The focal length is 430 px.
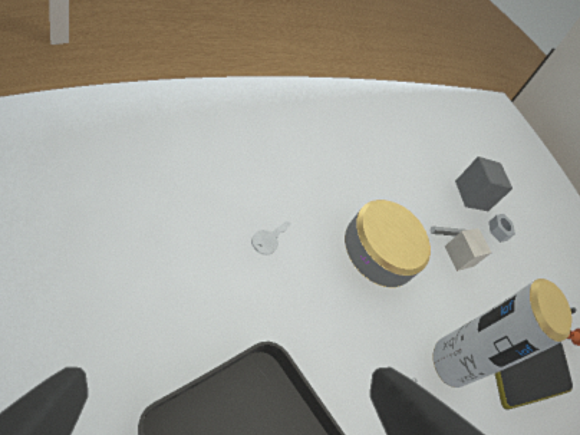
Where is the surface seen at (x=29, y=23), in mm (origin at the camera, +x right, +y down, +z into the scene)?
(-1159, -916, 1556)

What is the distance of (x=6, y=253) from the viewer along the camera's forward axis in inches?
11.43

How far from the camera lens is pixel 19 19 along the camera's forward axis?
5.100 ft

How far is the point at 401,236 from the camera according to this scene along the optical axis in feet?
1.322

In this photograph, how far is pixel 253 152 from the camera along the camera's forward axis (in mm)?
446

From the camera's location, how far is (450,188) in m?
0.537

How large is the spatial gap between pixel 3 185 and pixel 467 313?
0.480m

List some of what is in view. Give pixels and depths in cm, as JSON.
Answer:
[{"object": "cube", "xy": [467, 249], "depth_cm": 44.0}, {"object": "can", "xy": [504, 335], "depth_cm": 29.9}, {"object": "key", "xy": [267, 240], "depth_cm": 38.5}, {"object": "phone", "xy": [534, 378], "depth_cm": 40.2}]

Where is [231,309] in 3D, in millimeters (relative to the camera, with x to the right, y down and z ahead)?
(-47, 75, 338)

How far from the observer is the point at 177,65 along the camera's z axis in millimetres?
1673

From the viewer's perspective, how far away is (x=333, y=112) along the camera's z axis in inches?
21.16

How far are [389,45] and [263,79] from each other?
88.34 inches

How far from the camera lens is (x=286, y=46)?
6.674 feet

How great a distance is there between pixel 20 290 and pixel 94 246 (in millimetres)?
72
